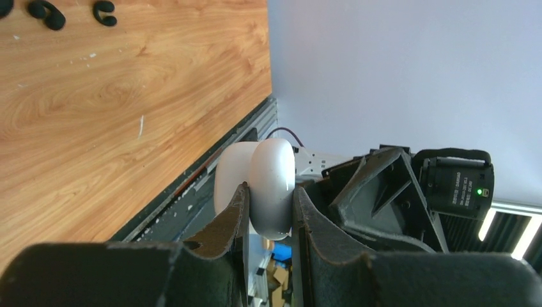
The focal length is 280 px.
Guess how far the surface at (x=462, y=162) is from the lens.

I'd estimate 25.4 centimeters.

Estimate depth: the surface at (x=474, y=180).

I'd say 24.7 centimeters.

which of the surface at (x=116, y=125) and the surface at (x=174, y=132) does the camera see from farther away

The surface at (x=174, y=132), I'd say.

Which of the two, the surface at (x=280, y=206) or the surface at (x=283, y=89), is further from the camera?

Looks like the surface at (x=283, y=89).

